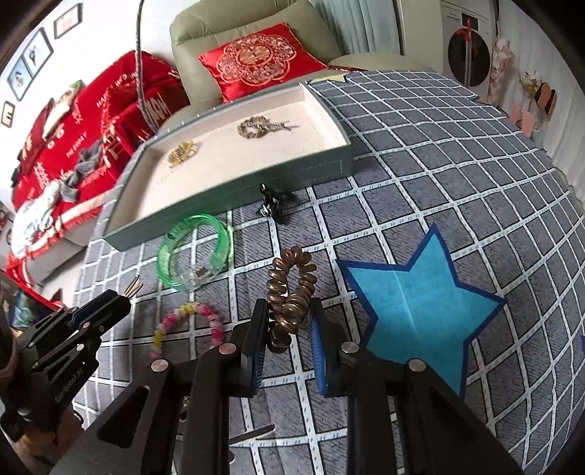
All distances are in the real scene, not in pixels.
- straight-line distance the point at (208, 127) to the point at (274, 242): 266 mm
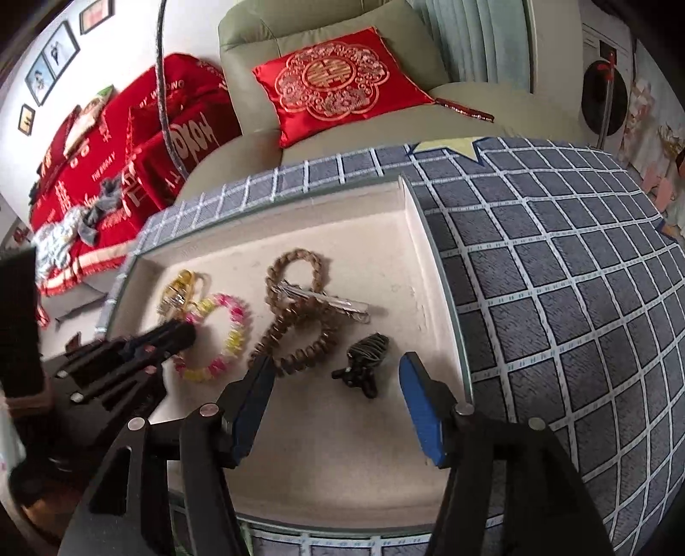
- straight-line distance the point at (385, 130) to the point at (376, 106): 136 mm
